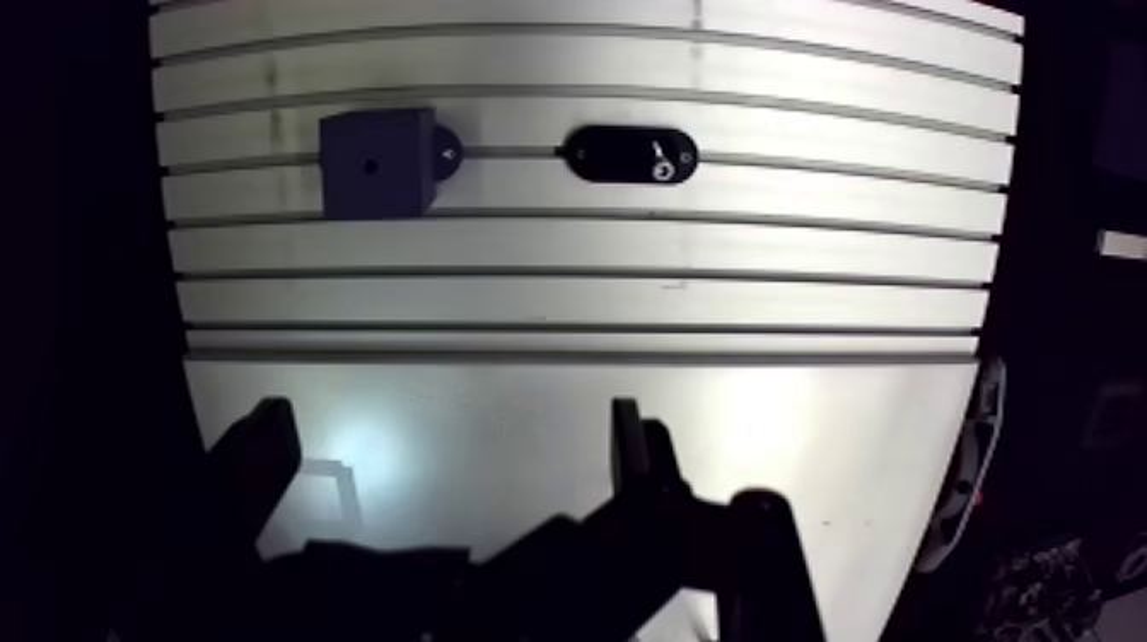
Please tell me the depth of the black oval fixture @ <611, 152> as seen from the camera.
It's about 0.494 metres away.

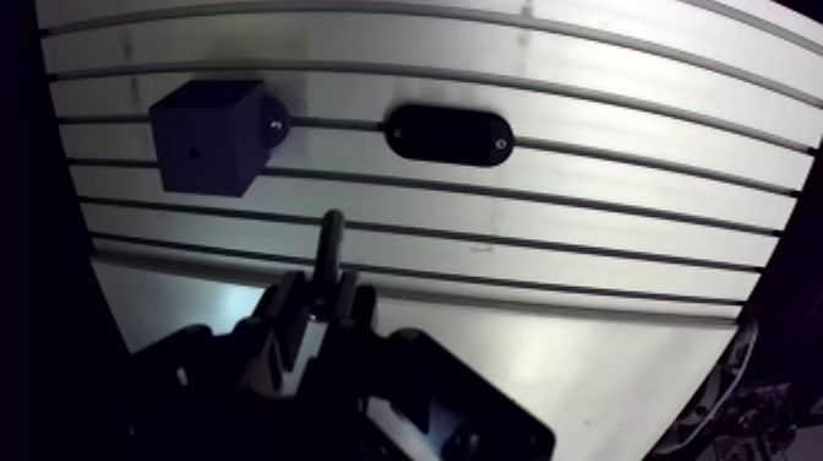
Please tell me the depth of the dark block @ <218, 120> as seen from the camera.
It's about 0.312 metres away.

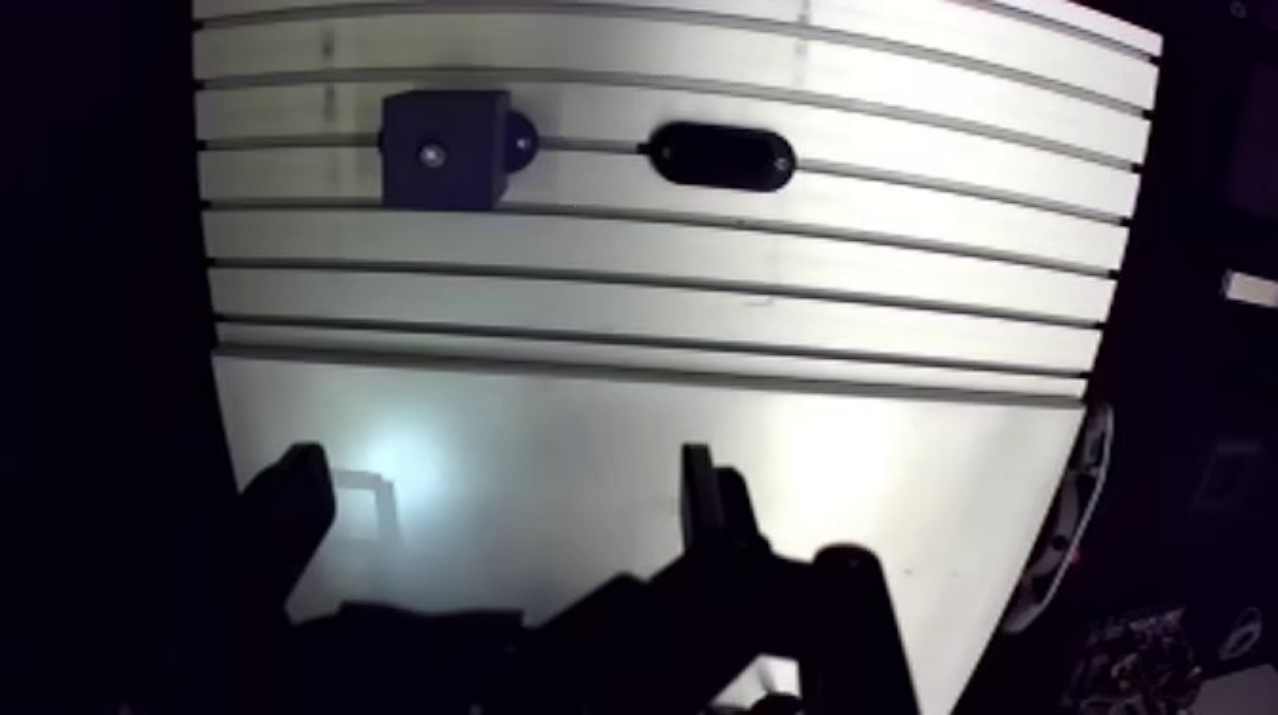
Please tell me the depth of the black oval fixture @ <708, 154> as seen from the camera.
It's about 0.495 metres away.

